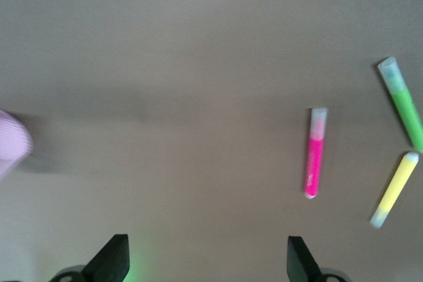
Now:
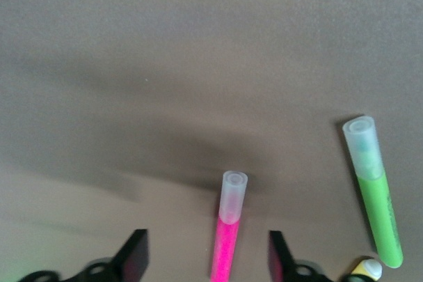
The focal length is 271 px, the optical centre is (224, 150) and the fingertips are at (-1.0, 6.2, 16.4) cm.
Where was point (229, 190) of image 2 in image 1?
[317, 117]
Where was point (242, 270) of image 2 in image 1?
[326, 175]
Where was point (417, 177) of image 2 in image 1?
out of view
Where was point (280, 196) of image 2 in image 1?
[345, 117]
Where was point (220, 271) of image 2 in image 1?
[312, 179]
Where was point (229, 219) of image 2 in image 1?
[317, 137]
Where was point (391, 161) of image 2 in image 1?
[409, 79]
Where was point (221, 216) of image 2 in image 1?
[312, 137]
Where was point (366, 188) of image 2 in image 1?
[398, 100]
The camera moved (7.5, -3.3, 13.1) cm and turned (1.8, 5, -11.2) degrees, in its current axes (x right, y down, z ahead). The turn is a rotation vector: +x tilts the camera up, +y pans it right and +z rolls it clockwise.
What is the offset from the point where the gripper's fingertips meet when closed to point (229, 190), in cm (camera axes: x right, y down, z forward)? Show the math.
In image 1: (317, 117)
Lens distortion: small
Corrected for the turn = (317, 117) rotated by (-1.8, -5, 11.2) degrees = (295, 142)
Shift in x = 295 - 229 = 66 px
Pixels from centre = 295 - 224 = 71 px
Depth = (focal length * move right - pixels from centre * move ahead) / shift = (271 * 7.5 - 71 * 13.1) / 66 = (2032.5 - 930.1) / 66 = 1102.4 / 66 = 16.7 cm
Right of the camera = (x - centre x) * depth / focal length = (229 - 224) * 16.7 / 271 = 0.3 cm
Down from the camera = (y - centre y) * depth / focal length = (190 - 150) * 16.7 / 271 = 2.5 cm
Offset = (right, down, depth) - fingertips = (0.3, 2.5, 16.7) - (-1.0, 6.2, 16.4) = (1.3, -3.7, 0.3) cm
Between the fingers? no
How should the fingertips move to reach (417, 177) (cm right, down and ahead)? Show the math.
In image 1: out of view, so can't triangulate
Depth ≈ 16.2 cm
Right of the camera ≈ 11.7 cm
Down from the camera ≈ 1.6 cm
Offset = (right, down, depth) - fingertips = (11.7, 1.6, 16.2) - (-1.0, 6.2, 16.4) = (12.7, -4.6, -0.2) cm
Between the fingers? no
